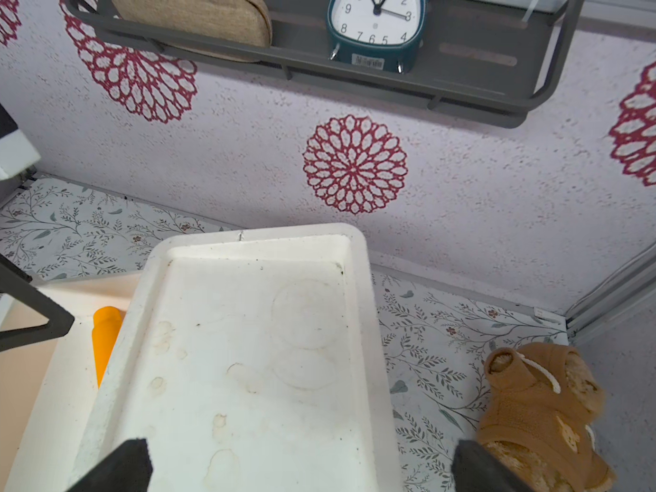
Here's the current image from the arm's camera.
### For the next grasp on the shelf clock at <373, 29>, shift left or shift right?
right

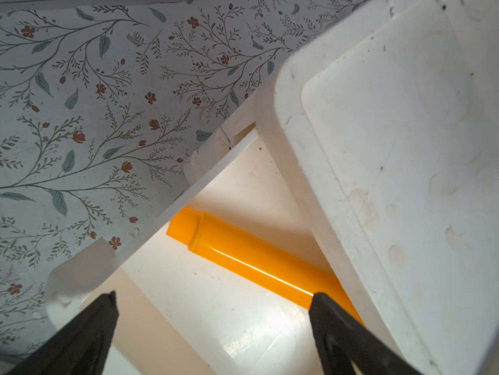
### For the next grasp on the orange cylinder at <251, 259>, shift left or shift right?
right

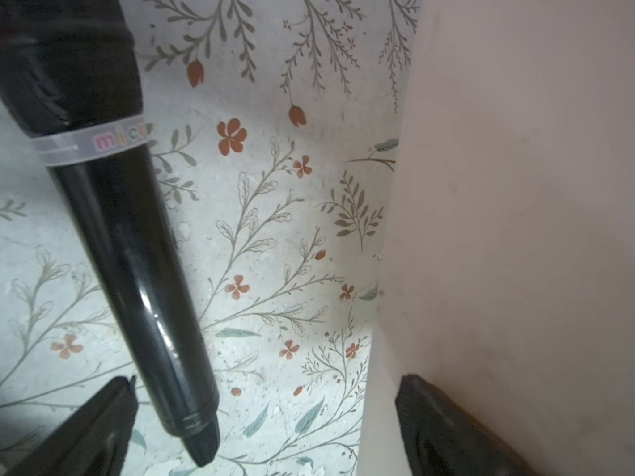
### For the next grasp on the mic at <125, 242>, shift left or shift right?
left

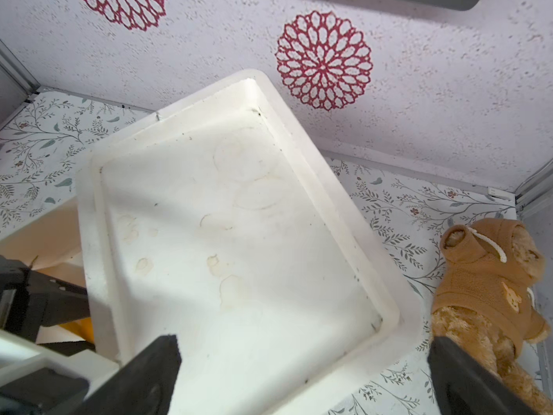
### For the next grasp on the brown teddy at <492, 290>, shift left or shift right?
right

